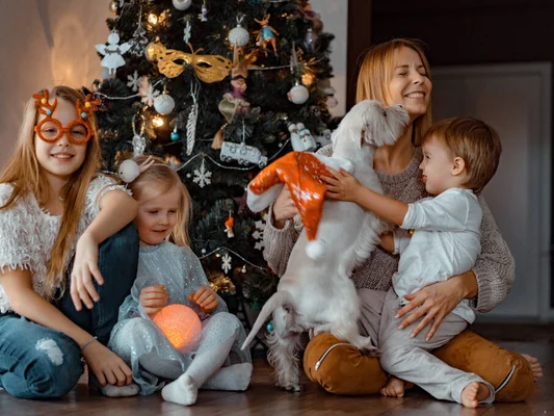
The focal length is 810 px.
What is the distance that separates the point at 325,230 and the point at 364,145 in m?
0.26

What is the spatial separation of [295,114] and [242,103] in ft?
0.75

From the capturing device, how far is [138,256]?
85.9 inches

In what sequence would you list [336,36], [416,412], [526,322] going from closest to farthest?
[416,412] → [336,36] → [526,322]

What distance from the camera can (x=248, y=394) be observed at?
2.06m

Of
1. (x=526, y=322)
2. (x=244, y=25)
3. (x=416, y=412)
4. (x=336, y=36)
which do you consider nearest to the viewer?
(x=416, y=412)

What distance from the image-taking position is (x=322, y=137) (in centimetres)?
317

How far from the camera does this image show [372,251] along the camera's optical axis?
2.20m

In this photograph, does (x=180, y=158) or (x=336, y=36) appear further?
(x=336, y=36)

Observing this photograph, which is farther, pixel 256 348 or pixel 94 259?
pixel 256 348

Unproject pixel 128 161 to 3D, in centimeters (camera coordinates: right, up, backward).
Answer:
(-41, 13, -225)

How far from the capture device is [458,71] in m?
6.55

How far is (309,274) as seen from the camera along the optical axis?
2009 millimetres

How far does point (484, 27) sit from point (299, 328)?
511 centimetres

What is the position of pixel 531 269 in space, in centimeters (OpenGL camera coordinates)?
(198, -48, -628)

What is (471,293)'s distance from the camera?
2157mm

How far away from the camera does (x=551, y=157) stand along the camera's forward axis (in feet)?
20.8

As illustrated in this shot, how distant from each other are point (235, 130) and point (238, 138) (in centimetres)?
3

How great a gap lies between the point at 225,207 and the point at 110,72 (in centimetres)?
72

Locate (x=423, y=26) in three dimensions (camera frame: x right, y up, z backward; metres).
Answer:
(1.22, 1.51, -6.72)

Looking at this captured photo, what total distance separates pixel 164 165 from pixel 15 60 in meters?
1.64

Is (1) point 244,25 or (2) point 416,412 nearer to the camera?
(2) point 416,412

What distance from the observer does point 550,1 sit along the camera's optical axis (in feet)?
20.9
